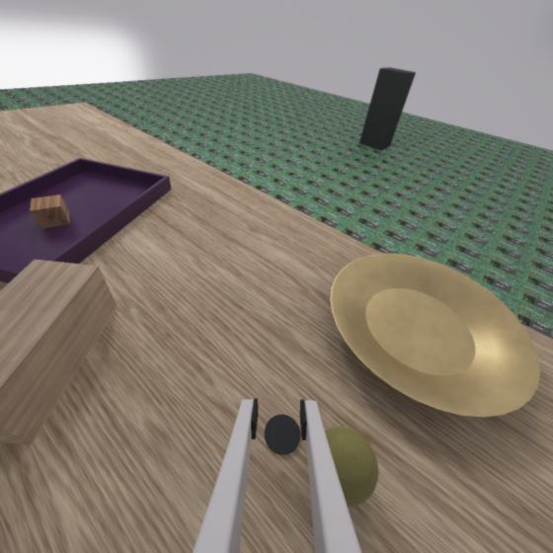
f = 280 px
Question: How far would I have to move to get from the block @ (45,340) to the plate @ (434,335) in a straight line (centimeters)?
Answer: Somewhere around 31.1 centimeters.

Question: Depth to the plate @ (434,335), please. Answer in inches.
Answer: Close to 10.4 inches.

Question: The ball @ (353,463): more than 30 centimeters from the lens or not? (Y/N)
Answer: N

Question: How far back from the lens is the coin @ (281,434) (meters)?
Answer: It's roughly 0.191 meters from the lens.

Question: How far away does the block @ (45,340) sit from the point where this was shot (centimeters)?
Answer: 17.9 centimeters, roughly.

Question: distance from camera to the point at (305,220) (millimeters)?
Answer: Somewhere near 400 millimeters.

